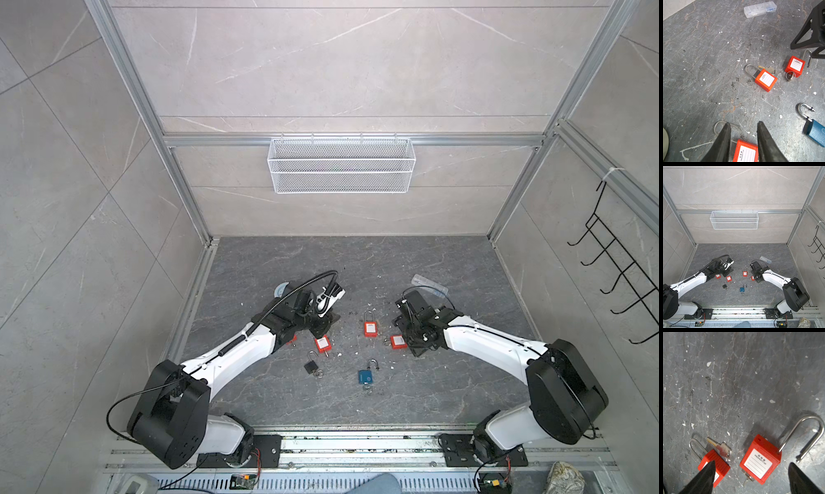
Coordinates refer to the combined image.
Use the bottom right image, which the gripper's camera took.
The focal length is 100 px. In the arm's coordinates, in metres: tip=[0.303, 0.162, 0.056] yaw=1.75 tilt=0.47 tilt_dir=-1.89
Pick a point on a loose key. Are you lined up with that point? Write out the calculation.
Loose key: at (721, 447)
Spot straight below the gripper: (760, 447)
Offset right in the picture ≈ -0.073 m
Offset up in the picture ≈ -0.028 m
Picture right, in the arm's axes = (cos(yaw), sin(yaw)) = (cos(1.75), sin(1.75)) = (-0.178, 0.984)
Picture up, in the arm's axes = (-sin(yaw), cos(yaw)) = (-0.984, -0.178)
Move = offset right × picture right + offset up × picture up = -0.073 × (-0.178, 0.984) + (-0.028) × (-0.984, -0.178) = (0.041, -0.067) m
Target = tip + move = (0.303, 0.162) + (0.041, -0.067) = (0.344, 0.095) m
Length of the move = √(0.041² + (-0.067)²) = 0.079 m
Lined up (within 0.02 m)? 0.079 ≥ 0.02, so no
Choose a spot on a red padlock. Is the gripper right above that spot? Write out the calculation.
Red padlock: at (760, 463)
Spot straight below the gripper: (760, 447)
Offset right in the picture ≈ 0.000 m
Offset up in the picture ≈ -0.021 m
Picture right, in the arm's axes = (cos(yaw), sin(yaw)) = (cos(1.75), sin(1.75)) = (-0.178, 0.984)
Picture up, in the arm's axes = (-sin(yaw), cos(yaw)) = (-0.984, -0.178)
Move = offset right × picture right + offset up × picture up = 0.000 × (-0.178, 0.984) + (-0.021) × (-0.984, -0.178) = (0.021, 0.004) m
Target = tip + move = (0.303, 0.162) + (0.021, 0.004) = (0.324, 0.166) m
Length of the move = √(0.021² + 0.004²) = 0.021 m
Lined up (within 0.02 m)? 0.021 ≥ 0.02, so no
